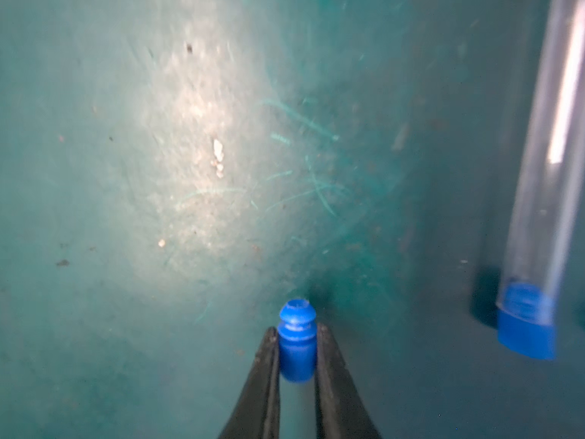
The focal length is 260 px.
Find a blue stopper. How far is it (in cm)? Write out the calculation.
Location: (297, 328)
Opposite edges: (279, 340), (316, 340)
Apparent size = 316 - 279 = 37 px
Physical size ~ 1.2 cm
Distance = focal length * physical size / apparent size = 260 * 1.2 / 37 = 8.4 cm
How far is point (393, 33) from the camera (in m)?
0.096
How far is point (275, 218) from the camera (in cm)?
10.4
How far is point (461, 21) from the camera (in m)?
0.094
